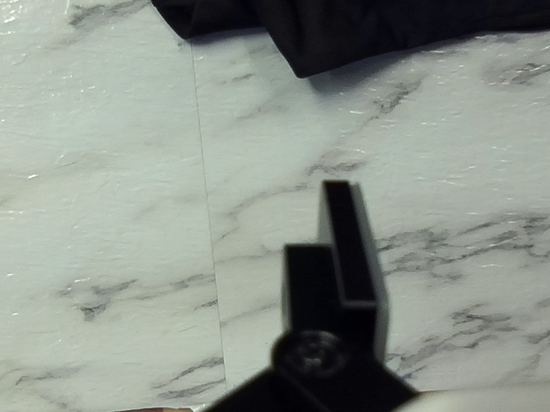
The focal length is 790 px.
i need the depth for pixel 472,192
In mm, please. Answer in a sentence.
Measured from the camera, pixel 472,192 is 481 millimeters away.
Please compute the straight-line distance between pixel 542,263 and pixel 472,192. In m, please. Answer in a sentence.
The distance of pixel 542,263 from pixel 472,192 is about 0.063 meters.
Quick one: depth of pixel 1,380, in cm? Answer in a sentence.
In camera coordinates, pixel 1,380 has a depth of 48.8 centimeters.
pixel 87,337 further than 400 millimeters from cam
yes
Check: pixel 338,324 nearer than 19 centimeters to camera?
yes
